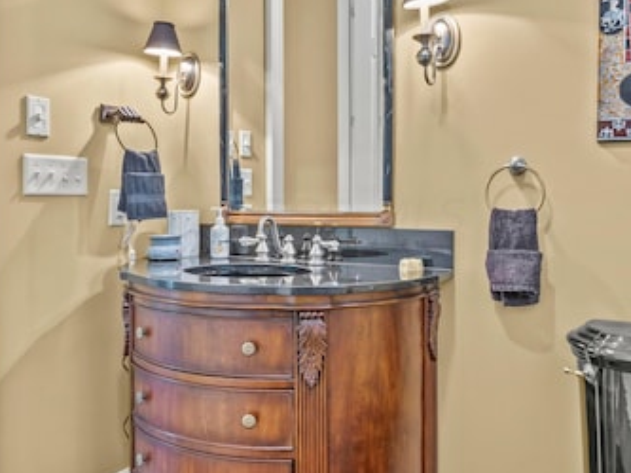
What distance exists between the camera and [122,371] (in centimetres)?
220

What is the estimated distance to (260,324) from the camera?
4.88 feet

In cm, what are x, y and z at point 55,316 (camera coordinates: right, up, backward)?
(-83, -26, -195)

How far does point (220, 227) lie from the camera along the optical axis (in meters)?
2.16

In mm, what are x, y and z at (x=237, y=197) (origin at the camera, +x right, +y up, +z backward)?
(-285, 146, -2204)

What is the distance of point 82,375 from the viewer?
205cm

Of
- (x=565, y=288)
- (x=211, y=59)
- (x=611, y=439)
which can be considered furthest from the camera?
(x=211, y=59)

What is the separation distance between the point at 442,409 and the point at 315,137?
3.23 ft

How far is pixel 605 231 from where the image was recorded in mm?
1537

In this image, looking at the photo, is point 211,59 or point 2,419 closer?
point 2,419

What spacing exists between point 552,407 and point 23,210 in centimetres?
164

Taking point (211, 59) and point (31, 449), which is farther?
point (211, 59)

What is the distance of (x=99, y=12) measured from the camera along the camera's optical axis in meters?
2.04

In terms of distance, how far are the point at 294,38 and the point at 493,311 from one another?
1158 mm

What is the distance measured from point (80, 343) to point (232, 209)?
0.69 metres

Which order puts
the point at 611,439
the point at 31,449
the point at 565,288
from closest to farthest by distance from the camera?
the point at 611,439 → the point at 565,288 → the point at 31,449

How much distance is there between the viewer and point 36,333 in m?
1.89

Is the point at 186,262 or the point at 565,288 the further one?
the point at 186,262

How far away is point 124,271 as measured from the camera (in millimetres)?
1756

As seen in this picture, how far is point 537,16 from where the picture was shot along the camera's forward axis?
1.60 m

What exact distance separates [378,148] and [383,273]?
426 mm

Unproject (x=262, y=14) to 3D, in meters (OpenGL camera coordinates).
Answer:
(-0.19, 0.81, -2.12)

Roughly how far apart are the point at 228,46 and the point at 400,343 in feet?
4.21
